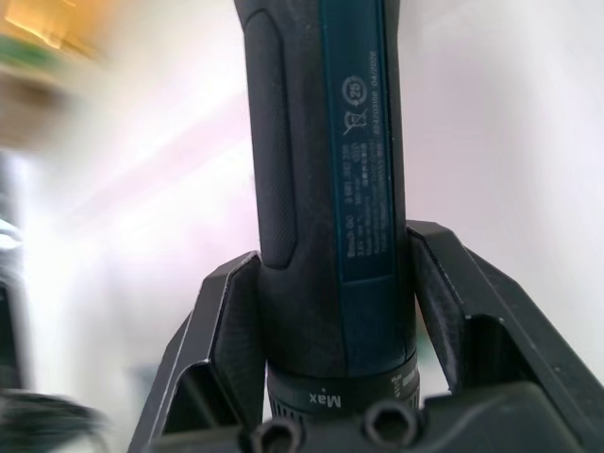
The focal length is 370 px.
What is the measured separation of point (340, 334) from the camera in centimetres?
7.7

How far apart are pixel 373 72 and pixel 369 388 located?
0.213ft

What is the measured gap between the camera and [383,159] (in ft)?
0.239

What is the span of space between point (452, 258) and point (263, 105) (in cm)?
4.8

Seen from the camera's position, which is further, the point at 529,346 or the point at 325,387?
the point at 325,387

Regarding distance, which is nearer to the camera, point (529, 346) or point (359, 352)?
point (529, 346)

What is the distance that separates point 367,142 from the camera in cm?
7.2

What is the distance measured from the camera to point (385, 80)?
7.2 cm

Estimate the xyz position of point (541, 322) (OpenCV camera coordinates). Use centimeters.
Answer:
(3.9, 1.6, 6.0)

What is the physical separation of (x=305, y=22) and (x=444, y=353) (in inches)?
2.68

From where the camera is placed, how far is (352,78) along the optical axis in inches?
2.74

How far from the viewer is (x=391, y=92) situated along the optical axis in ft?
0.238

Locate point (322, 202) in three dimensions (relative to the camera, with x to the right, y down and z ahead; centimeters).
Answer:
(0.4, -0.5, 7.3)

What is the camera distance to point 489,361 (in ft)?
0.202

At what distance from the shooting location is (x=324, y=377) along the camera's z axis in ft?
0.260

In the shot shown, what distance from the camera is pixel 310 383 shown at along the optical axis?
8.0cm

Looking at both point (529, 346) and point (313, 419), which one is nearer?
point (529, 346)

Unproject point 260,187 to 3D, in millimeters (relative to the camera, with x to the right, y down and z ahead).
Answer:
(-9, -8, 80)

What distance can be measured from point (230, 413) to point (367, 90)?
65 millimetres

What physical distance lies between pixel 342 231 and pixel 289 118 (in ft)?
0.081
